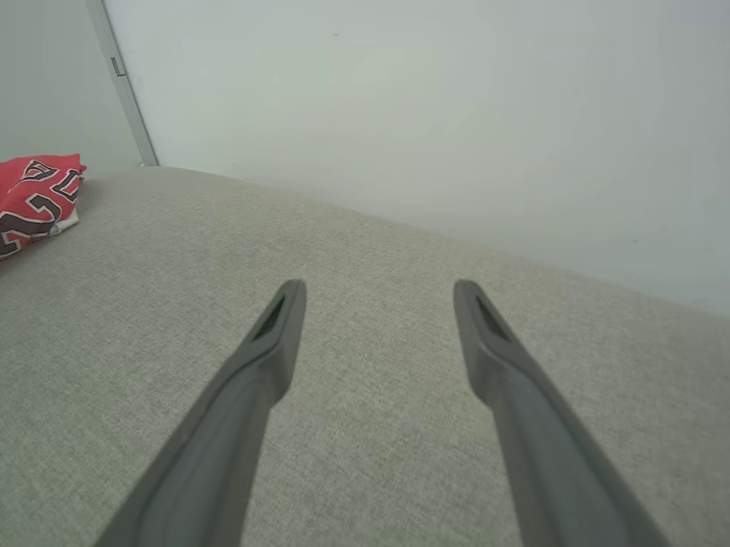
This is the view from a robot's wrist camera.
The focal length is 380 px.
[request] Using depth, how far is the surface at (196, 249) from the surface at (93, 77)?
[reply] approx 682 millimeters
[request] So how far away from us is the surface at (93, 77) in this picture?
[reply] 735 millimeters from the camera.
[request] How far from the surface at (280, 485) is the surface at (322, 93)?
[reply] Around 527 millimeters, point to point.
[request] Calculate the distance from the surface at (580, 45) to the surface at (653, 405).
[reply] Roughly 352 millimeters in a straight line.
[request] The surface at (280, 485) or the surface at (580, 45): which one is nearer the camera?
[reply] The surface at (280, 485).
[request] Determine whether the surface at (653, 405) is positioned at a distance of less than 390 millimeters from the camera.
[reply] yes
